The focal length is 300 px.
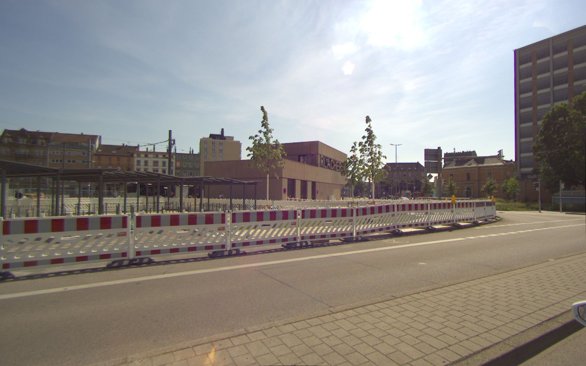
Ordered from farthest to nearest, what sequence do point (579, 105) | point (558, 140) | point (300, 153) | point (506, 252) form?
point (579, 105) > point (558, 140) > point (300, 153) > point (506, 252)

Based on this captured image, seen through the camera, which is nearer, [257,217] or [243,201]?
[257,217]

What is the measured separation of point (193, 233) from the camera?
1147 centimetres

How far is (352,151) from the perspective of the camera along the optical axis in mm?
23623

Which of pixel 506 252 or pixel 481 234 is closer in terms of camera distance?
pixel 506 252

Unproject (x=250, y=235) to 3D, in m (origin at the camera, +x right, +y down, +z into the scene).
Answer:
(-1.53, 1.64, 10.29)

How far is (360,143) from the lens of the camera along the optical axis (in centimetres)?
1784

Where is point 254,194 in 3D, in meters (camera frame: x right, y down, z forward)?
(-3.85, 0.86, 28.16)

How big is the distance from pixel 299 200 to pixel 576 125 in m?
47.0

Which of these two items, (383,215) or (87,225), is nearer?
(87,225)

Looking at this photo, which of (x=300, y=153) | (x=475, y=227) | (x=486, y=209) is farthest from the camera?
(x=300, y=153)

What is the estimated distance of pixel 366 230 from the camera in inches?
408

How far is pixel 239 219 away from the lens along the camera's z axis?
7841mm

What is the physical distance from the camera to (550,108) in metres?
48.7

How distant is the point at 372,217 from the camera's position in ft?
55.5

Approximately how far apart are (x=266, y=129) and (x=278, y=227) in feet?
17.2

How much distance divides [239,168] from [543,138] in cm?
5003

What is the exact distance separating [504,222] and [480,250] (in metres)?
9.51

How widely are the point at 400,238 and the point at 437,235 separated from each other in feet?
5.80

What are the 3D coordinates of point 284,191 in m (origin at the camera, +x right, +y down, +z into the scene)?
(-1.01, 0.57, 27.44)

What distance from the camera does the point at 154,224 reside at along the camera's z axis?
22.5 ft

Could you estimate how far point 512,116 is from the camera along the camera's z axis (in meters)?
77.4

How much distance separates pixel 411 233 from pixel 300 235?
4.51 m
